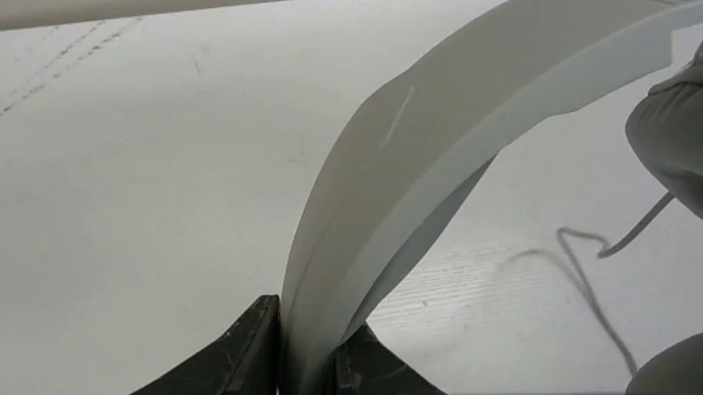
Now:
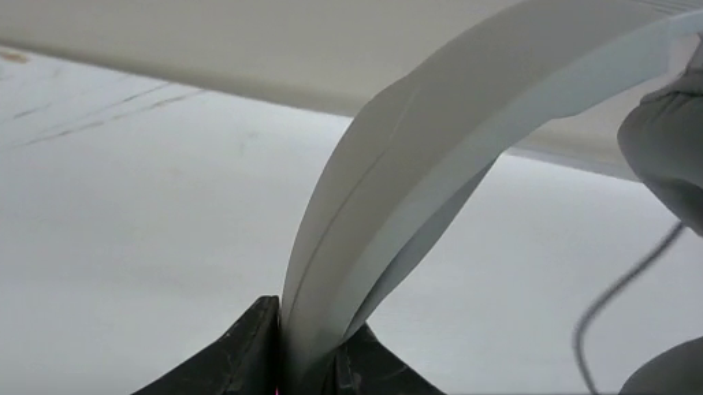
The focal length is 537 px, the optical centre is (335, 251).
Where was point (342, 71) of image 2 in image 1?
out of view
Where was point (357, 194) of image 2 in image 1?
moved
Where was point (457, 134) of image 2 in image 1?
moved
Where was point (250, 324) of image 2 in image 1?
on the gripper
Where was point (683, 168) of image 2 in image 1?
moved
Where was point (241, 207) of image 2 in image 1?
[213, 131]
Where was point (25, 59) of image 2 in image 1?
out of view
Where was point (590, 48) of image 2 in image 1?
moved
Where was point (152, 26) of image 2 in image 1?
out of view
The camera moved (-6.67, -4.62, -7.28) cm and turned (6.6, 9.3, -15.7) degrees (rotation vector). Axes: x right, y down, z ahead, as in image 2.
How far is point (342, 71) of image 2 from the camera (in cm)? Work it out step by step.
Match in image 1: out of view, so can't triangulate
Depth by eye ≈ 58.0 cm
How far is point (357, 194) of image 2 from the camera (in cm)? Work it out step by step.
Match in image 1: it moved, so can't triangulate
Depth by eye ≈ 10.4 cm
